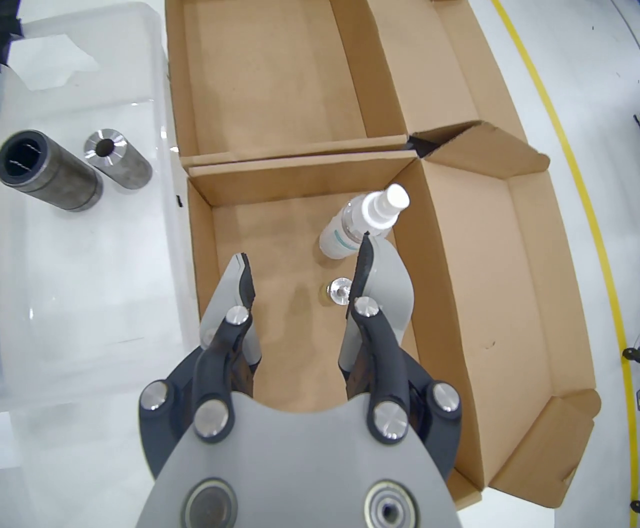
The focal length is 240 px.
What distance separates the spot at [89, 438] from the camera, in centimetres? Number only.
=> 21.5
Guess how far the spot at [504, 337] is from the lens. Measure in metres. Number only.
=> 0.248
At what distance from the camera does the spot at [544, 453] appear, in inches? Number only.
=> 8.6
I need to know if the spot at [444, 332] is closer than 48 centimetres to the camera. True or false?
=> True.
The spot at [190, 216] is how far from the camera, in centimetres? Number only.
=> 18.7
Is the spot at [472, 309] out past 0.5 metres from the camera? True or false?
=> False.
